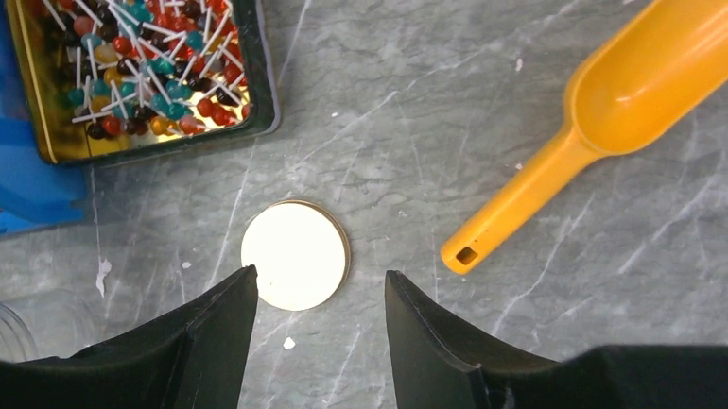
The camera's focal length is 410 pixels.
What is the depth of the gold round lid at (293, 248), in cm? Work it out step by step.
Actual size ≈ 8.1 cm
Edges: (271, 207), (322, 302)
Size in the image = √((322 - 271)² + (302 - 207)²) = 108 px
Distance from the camera = focal length · actual size / size in the image = 410 · 8.1 / 108 = 30.8 cm
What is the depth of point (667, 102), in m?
0.23
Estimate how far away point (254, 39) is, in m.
0.28
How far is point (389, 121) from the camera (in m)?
0.29
